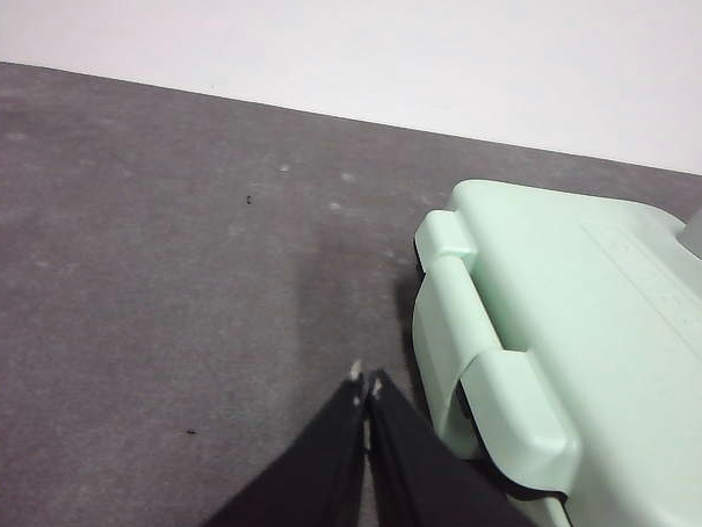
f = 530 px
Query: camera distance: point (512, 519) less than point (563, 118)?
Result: Yes.
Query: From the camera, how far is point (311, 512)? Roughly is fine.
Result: Around 0.07 m.
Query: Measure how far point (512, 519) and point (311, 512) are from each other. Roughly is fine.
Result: Around 0.03 m.
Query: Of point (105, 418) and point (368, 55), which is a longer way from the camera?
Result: Point (368, 55).
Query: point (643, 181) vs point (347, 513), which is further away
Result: Point (643, 181).
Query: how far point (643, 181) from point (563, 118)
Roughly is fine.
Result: Around 0.14 m.
